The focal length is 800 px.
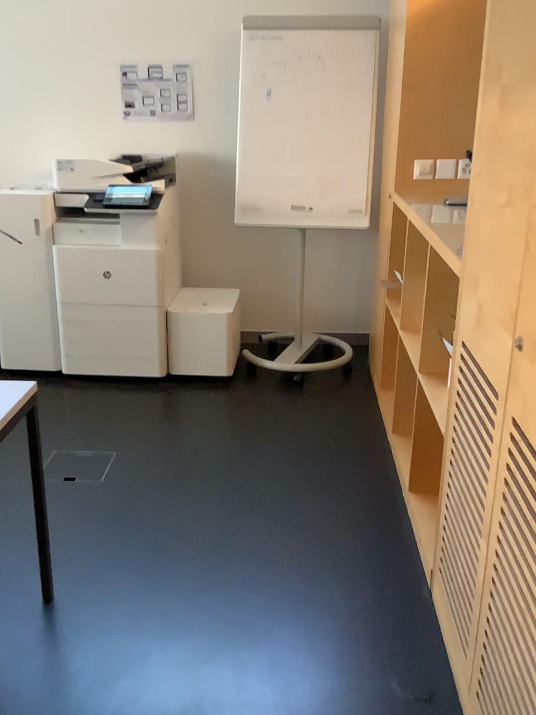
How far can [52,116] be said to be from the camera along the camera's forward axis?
15.1ft

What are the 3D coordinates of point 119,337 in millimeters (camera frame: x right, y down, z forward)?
(-793, -109, 4250)

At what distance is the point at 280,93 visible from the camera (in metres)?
4.19

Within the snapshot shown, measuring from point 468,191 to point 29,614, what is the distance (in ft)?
5.80

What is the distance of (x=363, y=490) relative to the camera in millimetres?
3212

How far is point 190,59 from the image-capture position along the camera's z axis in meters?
4.50

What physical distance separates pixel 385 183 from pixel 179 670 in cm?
275

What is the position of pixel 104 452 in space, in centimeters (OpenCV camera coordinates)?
(-71, 42, 346)

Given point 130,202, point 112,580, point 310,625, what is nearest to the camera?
point 310,625

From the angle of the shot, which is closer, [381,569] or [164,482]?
[381,569]

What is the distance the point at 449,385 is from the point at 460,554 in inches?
20.1

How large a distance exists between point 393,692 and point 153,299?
2.52m

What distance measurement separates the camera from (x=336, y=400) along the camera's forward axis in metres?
4.14

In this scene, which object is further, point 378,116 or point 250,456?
point 378,116

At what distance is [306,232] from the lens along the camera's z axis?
14.7ft

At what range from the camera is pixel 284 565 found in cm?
269

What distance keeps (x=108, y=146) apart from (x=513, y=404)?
3.57 meters

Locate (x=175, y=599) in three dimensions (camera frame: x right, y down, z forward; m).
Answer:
(-0.29, 0.76, 2.50)

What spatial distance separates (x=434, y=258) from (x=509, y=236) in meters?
1.18

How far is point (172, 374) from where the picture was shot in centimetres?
437

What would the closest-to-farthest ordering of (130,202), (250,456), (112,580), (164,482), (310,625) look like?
(310,625)
(112,580)
(164,482)
(250,456)
(130,202)

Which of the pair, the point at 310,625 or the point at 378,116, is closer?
the point at 310,625

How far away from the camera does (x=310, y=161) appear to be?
13.9 feet
